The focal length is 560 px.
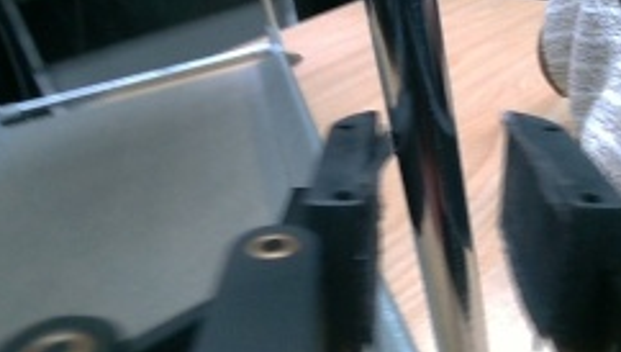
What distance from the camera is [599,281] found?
7.3 cm

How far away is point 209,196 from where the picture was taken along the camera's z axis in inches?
13.86

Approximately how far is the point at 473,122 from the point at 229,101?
21.0 cm

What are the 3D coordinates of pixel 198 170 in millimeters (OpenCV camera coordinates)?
(-72, -4, 383)

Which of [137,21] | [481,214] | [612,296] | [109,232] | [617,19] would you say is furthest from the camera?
[137,21]

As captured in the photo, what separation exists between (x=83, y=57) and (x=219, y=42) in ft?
1.292

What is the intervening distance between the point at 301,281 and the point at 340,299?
0.67 inches

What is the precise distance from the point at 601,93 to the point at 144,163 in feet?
1.006

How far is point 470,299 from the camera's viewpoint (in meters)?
0.102

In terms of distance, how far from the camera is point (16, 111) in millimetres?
536

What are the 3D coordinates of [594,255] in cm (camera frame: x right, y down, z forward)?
(3.8, 1.1, 7.2)

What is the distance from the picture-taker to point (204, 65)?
1.833 ft

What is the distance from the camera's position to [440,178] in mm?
90

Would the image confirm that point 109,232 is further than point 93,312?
Yes

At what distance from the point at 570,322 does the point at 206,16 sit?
1.863m

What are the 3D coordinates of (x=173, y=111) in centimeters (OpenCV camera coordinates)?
(-11.2, -5.4, 47.9)

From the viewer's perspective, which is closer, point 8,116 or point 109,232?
point 109,232

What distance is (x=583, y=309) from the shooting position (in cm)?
7.5

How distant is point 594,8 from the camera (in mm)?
214

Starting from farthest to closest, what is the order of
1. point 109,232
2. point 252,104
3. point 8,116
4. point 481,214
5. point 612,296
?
point 8,116 > point 252,104 > point 109,232 > point 481,214 > point 612,296

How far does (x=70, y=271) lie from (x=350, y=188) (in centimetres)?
27.5

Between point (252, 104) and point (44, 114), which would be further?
point (44, 114)

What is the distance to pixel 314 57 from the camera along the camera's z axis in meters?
0.521
